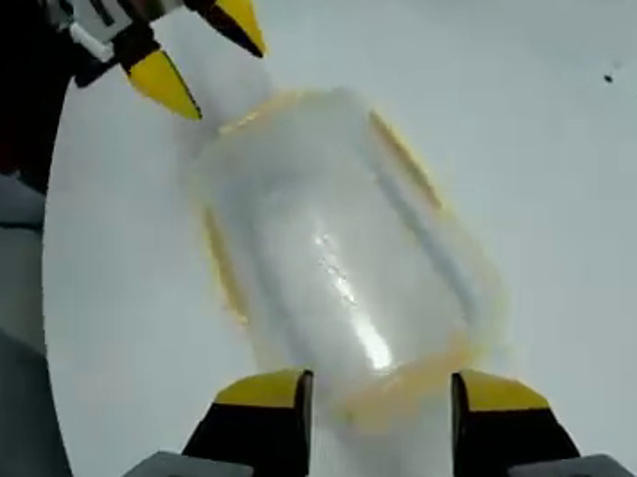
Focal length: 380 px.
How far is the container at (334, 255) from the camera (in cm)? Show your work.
Actual span: about 15.9 cm
Opposite edges: (242, 320), (433, 186)
Span in pixels = sqrt((433 - 242)^2 + (320 - 186)^2) = 233 px
Depth = focal length * actual span / span in pixels = 380 * 15.9 / 233 = 25.9 cm
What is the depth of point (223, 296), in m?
0.239
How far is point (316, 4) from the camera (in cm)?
42.5
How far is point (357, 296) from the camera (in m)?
0.231
